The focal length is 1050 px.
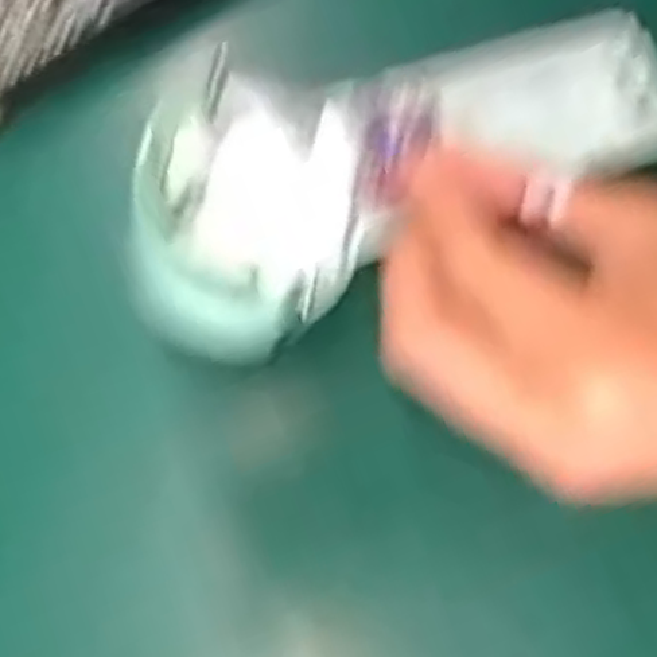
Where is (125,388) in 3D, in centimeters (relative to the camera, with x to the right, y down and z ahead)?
(-13.5, 3.9, 71.0)

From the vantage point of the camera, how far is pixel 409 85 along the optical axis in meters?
0.307

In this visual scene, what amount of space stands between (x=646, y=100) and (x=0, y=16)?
0.708 ft

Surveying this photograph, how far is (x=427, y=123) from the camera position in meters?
0.305

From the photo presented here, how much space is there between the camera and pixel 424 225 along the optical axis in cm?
27.9

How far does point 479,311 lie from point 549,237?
0.098 feet

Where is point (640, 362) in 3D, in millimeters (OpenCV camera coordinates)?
(71, 8, 242)

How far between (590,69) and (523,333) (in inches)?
4.71

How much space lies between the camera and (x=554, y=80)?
327 mm

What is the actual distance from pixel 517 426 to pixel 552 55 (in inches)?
5.23

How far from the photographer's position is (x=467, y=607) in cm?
68.8

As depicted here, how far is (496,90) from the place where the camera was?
0.319 meters

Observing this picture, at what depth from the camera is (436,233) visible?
0.277 m

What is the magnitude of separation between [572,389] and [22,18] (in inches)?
8.88

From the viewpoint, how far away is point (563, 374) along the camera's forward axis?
9.71 inches

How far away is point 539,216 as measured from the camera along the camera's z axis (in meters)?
0.277

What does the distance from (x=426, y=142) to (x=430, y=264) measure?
4.7 cm

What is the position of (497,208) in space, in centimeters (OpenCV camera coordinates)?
(4.5, -3.2, 28.1)
